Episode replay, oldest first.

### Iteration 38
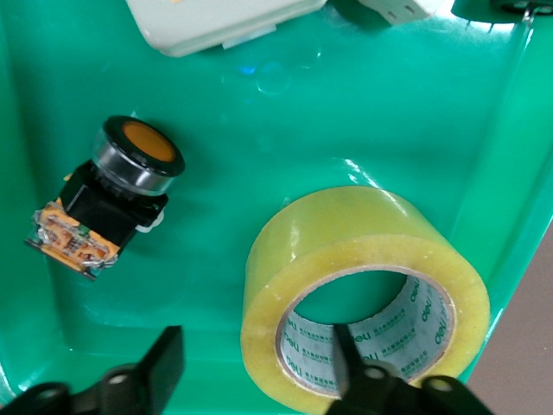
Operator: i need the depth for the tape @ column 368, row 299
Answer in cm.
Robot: 20.1 cm
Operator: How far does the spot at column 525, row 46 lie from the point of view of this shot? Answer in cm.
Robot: 14.4 cm
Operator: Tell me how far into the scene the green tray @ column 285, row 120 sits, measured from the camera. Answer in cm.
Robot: 15.1 cm

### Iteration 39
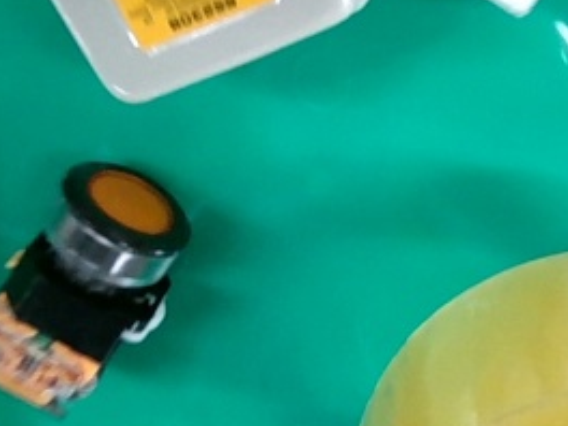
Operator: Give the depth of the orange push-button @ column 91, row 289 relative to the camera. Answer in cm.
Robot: 23.3 cm

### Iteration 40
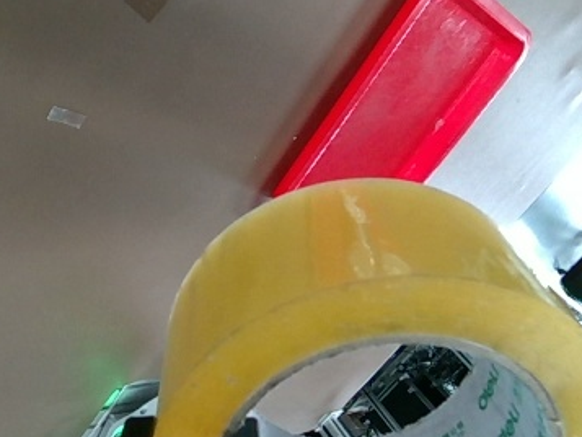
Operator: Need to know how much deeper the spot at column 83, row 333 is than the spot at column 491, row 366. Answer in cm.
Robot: 52.7 cm
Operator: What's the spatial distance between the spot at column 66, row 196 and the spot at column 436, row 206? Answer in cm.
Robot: 47.0 cm
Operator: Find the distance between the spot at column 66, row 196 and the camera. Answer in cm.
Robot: 55.6 cm
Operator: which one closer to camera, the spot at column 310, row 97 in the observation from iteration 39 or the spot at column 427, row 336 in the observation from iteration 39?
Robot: The spot at column 427, row 336 in the observation from iteration 39
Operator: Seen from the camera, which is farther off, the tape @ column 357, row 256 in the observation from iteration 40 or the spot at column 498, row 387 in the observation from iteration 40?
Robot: The spot at column 498, row 387 in the observation from iteration 40
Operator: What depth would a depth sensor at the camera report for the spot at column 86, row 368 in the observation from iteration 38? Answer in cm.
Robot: 19.7 cm
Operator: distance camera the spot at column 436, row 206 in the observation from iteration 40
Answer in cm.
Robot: 15.0 cm
